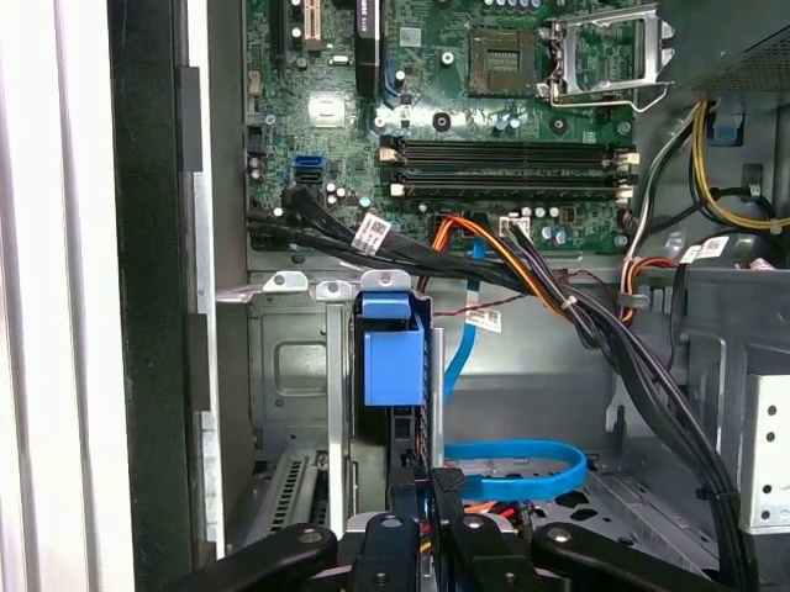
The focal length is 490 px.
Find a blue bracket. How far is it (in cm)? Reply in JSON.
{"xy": [393, 357], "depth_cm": 17.2}
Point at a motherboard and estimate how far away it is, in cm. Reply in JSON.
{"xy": [407, 107], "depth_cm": 30.4}
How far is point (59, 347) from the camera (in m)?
0.319
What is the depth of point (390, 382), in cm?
17.2
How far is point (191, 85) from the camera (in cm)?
15.0
